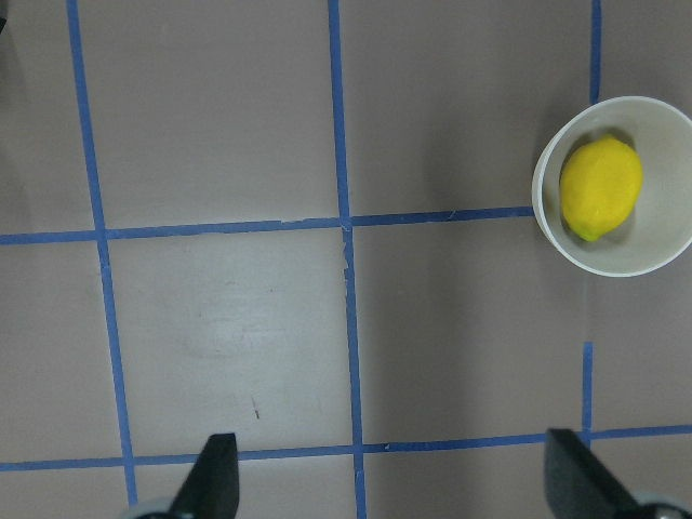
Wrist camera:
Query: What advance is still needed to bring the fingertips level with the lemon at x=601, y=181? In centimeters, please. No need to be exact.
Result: Roughly 28 centimeters
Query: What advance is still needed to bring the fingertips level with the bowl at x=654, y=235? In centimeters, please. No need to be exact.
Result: Roughly 30 centimeters
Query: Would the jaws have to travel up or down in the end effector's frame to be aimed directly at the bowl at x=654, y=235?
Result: Up
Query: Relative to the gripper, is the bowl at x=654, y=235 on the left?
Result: No
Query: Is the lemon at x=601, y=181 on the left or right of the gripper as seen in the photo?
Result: Right
